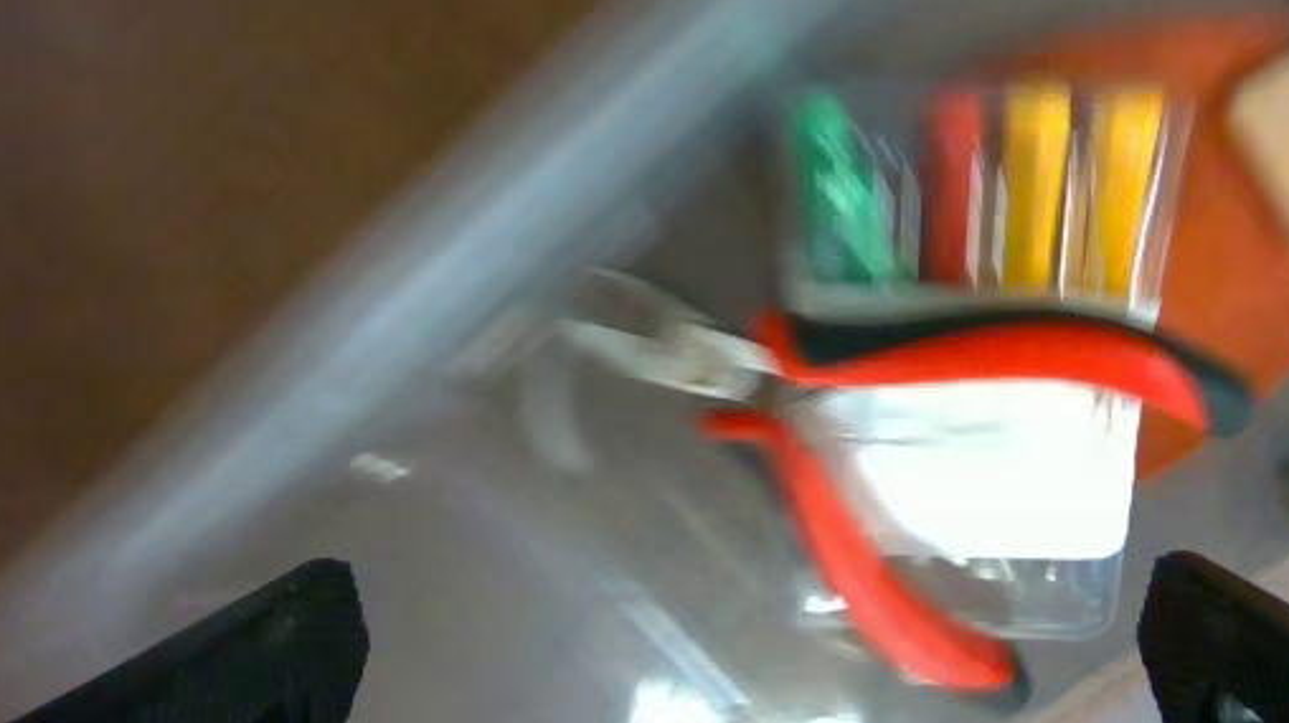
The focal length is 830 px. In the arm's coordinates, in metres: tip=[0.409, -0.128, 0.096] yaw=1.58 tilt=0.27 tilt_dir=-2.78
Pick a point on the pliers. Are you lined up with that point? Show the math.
Pliers: at (1069, 346)
Where the gripper would land: (781, 433)
Gap right in the image: about 0.051 m
Gap up in the image: about 0.017 m
Image right, in the arm's axes = (cos(yaw), sin(yaw)) = (cos(1.58), sin(1.58)) = (-0.009, 1.000)
Image up, in the arm's axes = (-sin(yaw), cos(yaw)) = (-1.000, -0.009)
Move = gap right * image right + gap up * image up = 0.051 * (-0.009, 1.000) + 0.017 * (-1.000, -0.009) = (-0.017, 0.051) m
Target = tip + move = (0.409, -0.128) + (-0.017, 0.051) = (0.392, -0.077) m
Distance to move = sqrt((-0.017)^2 + 0.051^2) = 0.054 m
Lined up (within 0.02 m)? 0.054 >= 0.02, so no
